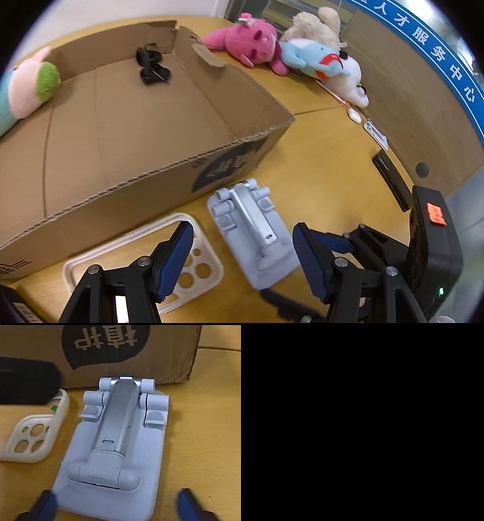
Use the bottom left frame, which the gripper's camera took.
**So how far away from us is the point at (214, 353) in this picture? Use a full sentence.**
The camera depth at the point at (214, 353) is 208 millimeters.

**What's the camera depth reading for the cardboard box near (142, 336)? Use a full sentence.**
The cardboard box near (142, 336) sits 141 millimeters from the camera.

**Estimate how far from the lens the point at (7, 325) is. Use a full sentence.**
The point at (7, 325) sits 132 millimeters from the camera.

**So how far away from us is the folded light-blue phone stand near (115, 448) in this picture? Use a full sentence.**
The camera is separated from the folded light-blue phone stand near (115, 448) by 128 millimeters.

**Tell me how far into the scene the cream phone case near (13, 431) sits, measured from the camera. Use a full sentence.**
The estimated depth of the cream phone case near (13, 431) from the camera is 177 millimeters.

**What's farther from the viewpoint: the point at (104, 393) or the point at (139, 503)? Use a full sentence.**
Between the point at (104, 393) and the point at (139, 503), the more distant from the lens is the point at (104, 393).

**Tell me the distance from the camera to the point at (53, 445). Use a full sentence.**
From where the picture was taken, the point at (53, 445) is about 164 millimeters away.

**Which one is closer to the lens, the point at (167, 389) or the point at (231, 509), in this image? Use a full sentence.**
Between the point at (167, 389) and the point at (231, 509), the one more in the foreground is the point at (231, 509).

